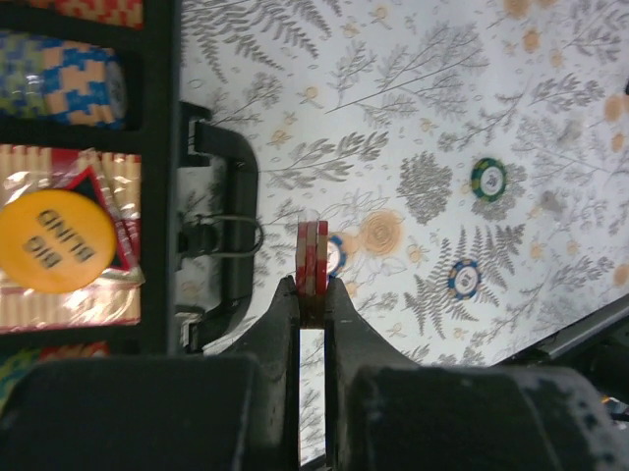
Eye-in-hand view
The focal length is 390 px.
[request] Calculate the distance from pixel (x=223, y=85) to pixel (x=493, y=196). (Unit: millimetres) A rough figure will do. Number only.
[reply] 261
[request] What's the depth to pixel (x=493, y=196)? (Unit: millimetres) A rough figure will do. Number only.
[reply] 365
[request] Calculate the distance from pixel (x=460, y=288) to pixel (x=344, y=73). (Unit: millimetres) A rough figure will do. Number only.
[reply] 225
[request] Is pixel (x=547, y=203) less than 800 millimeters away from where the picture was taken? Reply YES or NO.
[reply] YES
